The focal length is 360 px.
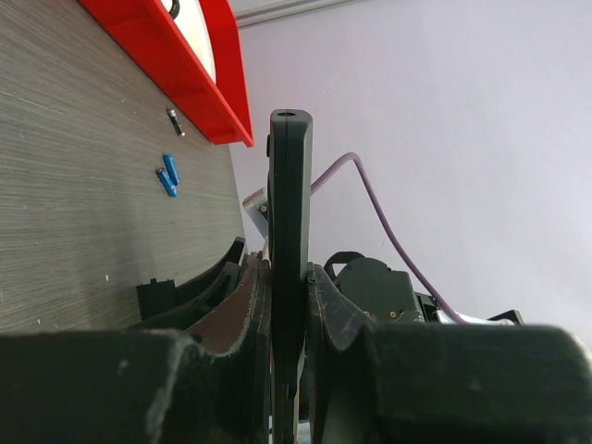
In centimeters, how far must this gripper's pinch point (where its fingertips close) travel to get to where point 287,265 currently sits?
3.6

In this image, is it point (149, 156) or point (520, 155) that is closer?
point (149, 156)

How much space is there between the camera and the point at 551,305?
2.671ft

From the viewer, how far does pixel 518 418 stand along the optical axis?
2.9cm

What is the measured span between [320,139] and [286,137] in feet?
2.551

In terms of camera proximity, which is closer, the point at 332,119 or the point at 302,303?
the point at 302,303

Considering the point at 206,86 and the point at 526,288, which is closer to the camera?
the point at 206,86

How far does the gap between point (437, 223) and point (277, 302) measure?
79.0cm

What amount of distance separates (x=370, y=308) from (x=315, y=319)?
18.4 centimetres

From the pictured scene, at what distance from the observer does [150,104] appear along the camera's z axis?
18.20 inches

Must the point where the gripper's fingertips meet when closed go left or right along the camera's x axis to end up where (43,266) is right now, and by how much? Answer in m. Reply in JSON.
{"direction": "left", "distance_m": 0.174}

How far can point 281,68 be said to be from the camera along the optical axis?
0.861 m

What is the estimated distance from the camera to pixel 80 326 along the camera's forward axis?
275 millimetres

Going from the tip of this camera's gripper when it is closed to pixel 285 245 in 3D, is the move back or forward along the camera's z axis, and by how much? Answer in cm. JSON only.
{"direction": "back", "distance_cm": 3.8}

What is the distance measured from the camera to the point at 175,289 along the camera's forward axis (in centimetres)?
36.3

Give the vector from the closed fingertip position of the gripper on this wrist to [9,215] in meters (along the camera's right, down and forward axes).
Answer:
(-0.182, -0.023, 0.082)

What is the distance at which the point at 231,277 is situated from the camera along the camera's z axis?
0.902 feet

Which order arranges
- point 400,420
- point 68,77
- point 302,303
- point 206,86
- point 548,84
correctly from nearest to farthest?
point 400,420
point 302,303
point 68,77
point 206,86
point 548,84

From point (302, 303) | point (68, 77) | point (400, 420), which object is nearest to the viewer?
point (400, 420)

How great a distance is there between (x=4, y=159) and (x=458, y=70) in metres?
0.872

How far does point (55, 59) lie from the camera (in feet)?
0.989

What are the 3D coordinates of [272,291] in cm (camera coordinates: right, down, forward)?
(-0.8, 2.2, 11.7)

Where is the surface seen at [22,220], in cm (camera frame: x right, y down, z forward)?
(-18.4, -0.2, 24.1)

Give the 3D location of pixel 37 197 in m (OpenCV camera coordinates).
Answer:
(-0.186, -0.019, 0.257)

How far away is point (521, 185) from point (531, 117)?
15.6 cm

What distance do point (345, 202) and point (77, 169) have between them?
0.623 meters

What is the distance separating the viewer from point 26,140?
0.841 ft
